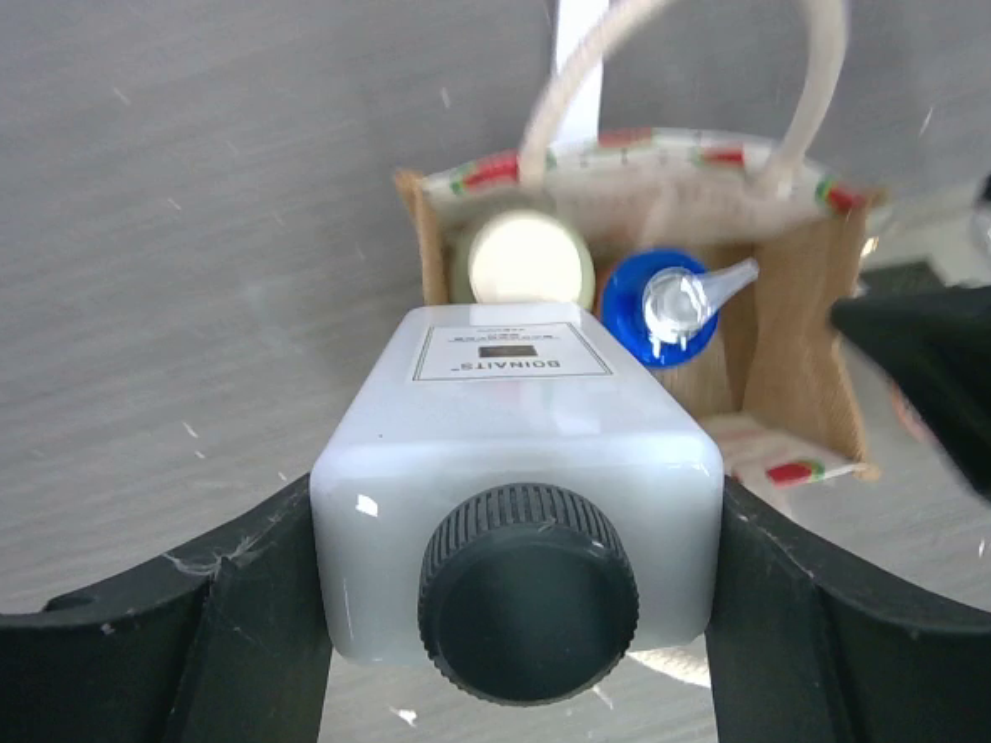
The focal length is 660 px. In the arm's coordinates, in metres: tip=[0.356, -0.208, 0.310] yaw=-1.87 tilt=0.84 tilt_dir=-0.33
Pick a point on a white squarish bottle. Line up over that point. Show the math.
White squarish bottle: pixel (517, 445)
Where the gripper would land: (520, 480)
Offset right in the picture ≈ -0.001 m
Offset up in the picture ≈ 0.012 m
Picture right, in the arm's axes = (cos(yaw), sin(yaw)) = (cos(-1.87), sin(-1.87)) = (-0.295, -0.956)
Picture up, in the arm's axes = (-sin(yaw), cos(yaw)) = (0.956, -0.295)
Move = offset right × picture right + offset up × picture up = -0.001 × (-0.295, -0.956) + 0.012 × (0.956, -0.295) = (0.012, -0.003) m
New position = tip + move = (0.356, -0.208) + (0.012, -0.003) = (0.368, -0.211) m
Length of the move = √(0.012² + (-0.003)²) = 0.012 m
Lined up before moving (within 0.02 m)? 0.012 < 0.02, so yes
